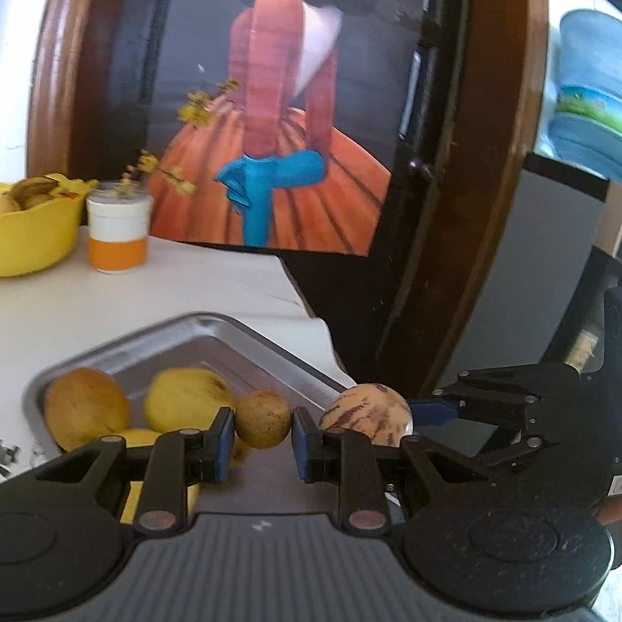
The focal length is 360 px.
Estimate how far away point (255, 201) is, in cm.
76.7
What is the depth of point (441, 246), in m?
0.805
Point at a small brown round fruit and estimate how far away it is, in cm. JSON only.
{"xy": [263, 413], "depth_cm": 13.6}
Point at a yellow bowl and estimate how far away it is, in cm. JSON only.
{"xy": [22, 242], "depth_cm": 32.6}
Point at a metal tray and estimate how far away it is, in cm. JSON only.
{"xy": [215, 342], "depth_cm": 31.6}
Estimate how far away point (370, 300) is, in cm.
100.9
